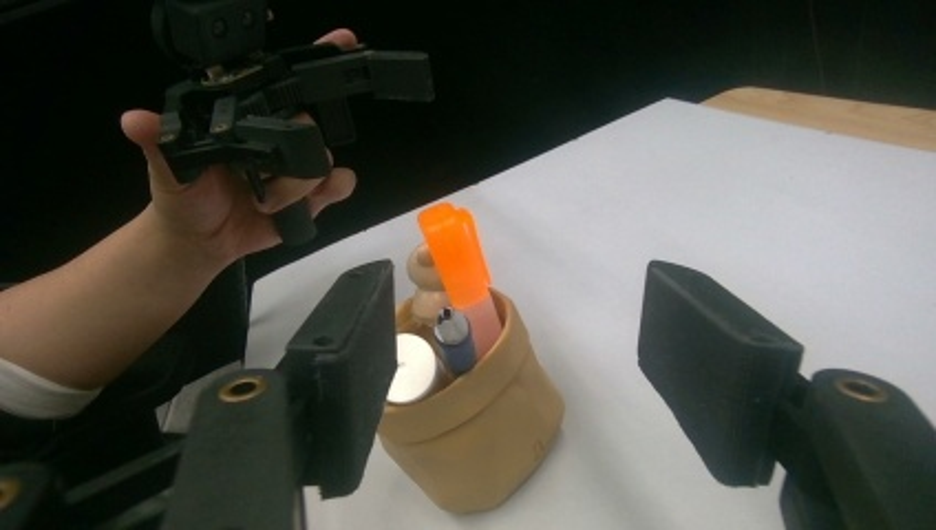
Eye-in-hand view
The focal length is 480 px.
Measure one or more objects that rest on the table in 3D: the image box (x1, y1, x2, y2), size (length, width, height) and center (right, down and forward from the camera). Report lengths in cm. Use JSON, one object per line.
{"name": "tan pen holder", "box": [377, 292, 565, 512], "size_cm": [7.5, 2.2, 7.2], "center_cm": [0.9, 7.1, 20.1]}

